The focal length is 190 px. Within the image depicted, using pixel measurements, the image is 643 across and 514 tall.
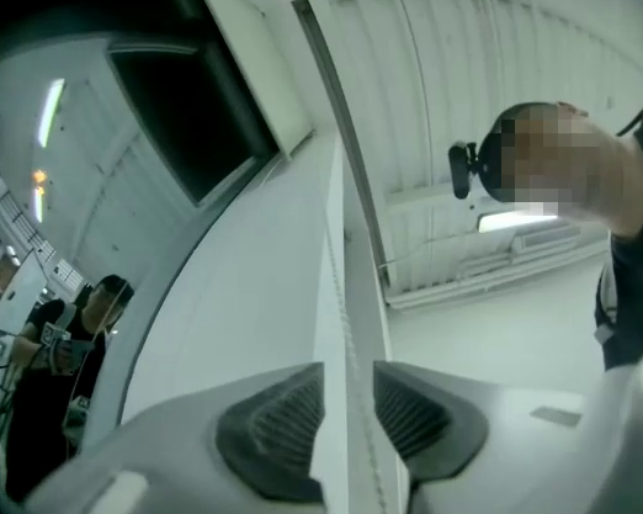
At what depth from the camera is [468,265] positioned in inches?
74.36

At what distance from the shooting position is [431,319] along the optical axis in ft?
6.498

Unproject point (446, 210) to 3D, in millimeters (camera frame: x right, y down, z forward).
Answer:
(1176, -470, 1511)

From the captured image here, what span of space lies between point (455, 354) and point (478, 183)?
1.801 m

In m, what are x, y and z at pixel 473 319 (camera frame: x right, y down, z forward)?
(1.857, 0.753, 1.740)

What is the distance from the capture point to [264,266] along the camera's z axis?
249mm

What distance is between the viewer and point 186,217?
5.928 ft

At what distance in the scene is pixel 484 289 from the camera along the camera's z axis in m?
1.853

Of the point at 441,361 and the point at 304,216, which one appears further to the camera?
the point at 441,361

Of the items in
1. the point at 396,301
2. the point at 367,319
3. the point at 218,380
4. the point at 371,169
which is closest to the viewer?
the point at 218,380

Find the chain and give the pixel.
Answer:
(339, 282)

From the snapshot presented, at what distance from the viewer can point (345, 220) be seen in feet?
4.573

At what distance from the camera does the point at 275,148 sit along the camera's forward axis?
3.191 feet

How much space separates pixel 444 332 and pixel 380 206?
5.566 feet

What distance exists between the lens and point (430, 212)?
5.116 ft

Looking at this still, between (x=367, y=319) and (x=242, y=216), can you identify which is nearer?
(x=242, y=216)

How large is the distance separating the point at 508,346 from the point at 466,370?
609 millimetres

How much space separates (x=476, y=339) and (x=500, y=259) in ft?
3.528
